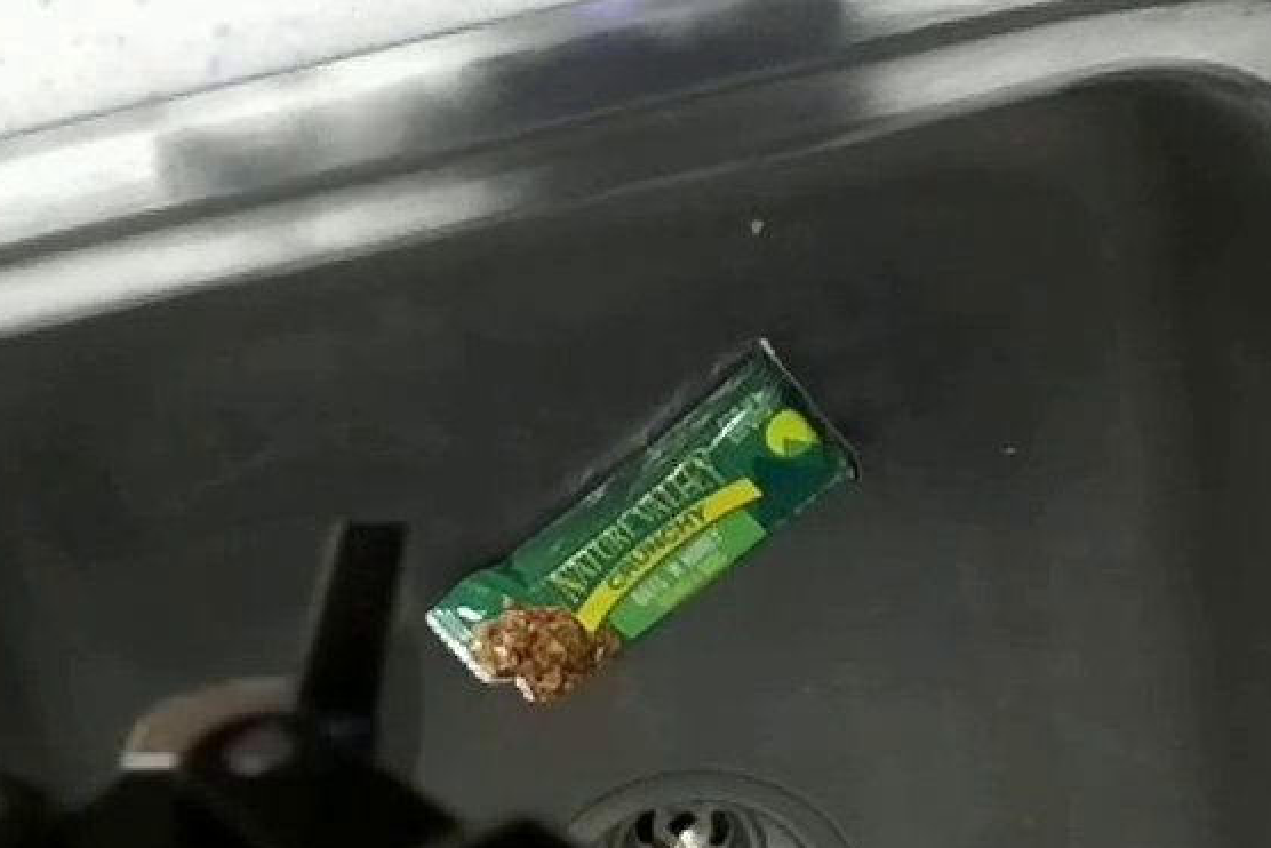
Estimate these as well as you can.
### If you cropped rows off the bottom of the photo one at a time, which of the round metal drain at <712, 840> or the green packet at <540, 616> would disappear first? Format: JSON
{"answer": "the round metal drain"}

### If the photo were read like a map with north at the top, which of the green packet at <540, 616> or the round metal drain would be further south? Format: JSON
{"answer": "the round metal drain"}

